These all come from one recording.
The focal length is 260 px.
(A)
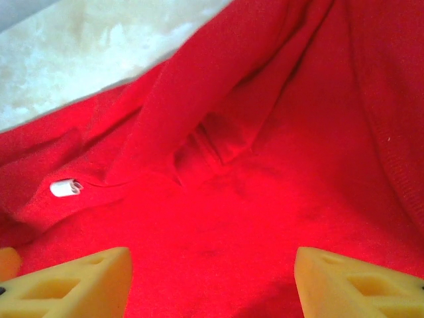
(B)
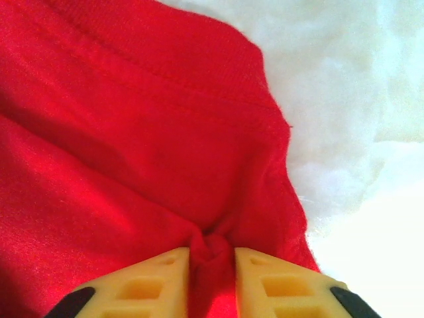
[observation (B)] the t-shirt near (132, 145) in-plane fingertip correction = 2.7 centimetres to the left; 4.0 centimetres up
